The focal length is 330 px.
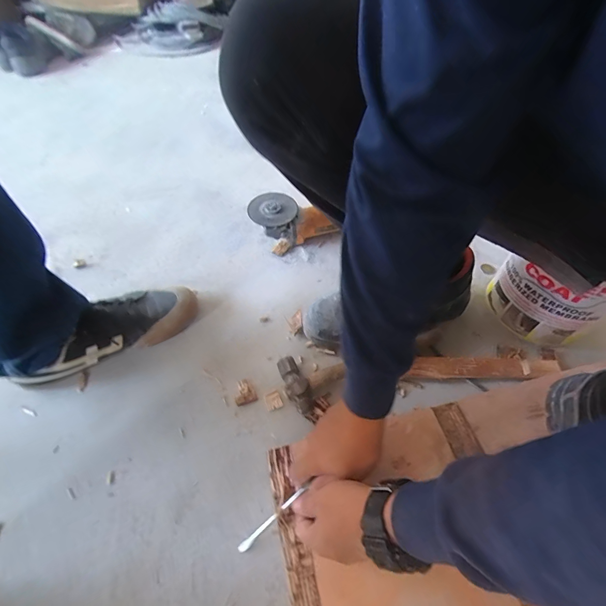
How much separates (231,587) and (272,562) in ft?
0.179

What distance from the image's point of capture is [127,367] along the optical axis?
1.818 feet

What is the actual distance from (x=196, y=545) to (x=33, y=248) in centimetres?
41.8

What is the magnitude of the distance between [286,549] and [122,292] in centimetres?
56.1

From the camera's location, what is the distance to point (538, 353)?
554 millimetres

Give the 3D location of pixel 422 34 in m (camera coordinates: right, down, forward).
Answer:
(0.066, -0.149, 0.185)

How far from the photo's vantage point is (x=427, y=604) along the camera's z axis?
37.0 cm

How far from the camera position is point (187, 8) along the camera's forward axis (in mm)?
1451

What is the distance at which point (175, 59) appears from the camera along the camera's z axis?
1545 millimetres

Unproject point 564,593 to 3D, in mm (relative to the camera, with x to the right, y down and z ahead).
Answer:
(142, 158, 182)

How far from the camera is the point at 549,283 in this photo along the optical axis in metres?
0.483

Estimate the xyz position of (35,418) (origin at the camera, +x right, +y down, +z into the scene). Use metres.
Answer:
(-0.416, 0.180, 0.522)

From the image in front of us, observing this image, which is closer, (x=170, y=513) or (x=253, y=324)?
(x=170, y=513)

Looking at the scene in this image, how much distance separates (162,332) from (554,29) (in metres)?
0.580

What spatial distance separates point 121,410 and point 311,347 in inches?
12.40

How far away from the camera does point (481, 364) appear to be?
21.41 inches

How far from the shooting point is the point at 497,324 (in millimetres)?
596

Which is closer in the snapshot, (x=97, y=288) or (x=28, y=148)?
(x=28, y=148)

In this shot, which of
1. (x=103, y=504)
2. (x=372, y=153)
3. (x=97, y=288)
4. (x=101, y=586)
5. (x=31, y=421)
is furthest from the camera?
(x=97, y=288)

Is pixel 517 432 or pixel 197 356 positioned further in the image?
pixel 197 356

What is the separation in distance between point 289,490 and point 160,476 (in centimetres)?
18.5

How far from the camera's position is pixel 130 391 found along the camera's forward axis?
531mm

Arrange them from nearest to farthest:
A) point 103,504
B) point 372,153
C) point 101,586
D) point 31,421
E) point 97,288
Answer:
point 372,153, point 101,586, point 103,504, point 31,421, point 97,288
